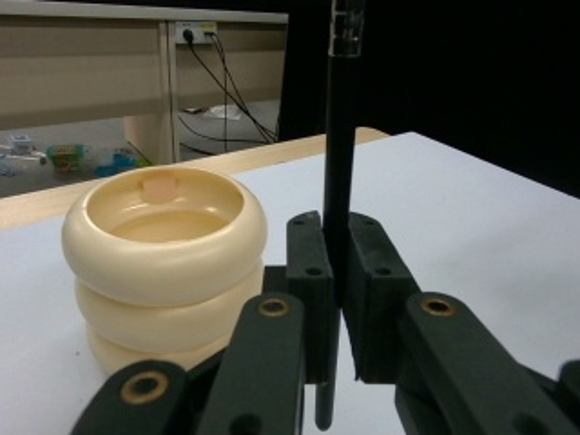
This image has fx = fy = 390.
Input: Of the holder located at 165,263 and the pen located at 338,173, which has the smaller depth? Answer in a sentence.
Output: In the comparison between the holder located at 165,263 and the pen located at 338,173, the closer to the camera is the pen.
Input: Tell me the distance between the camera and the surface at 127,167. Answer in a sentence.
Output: From the viewpoint of this photo, the surface at 127,167 is 188.8 cm away.
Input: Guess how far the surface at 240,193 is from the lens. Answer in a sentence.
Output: From the viewpoint of this photo, the surface at 240,193 is 22.0 cm away.
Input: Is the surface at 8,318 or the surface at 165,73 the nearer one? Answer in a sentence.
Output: In the comparison between the surface at 8,318 and the surface at 165,73, the closer to the camera is the surface at 8,318.
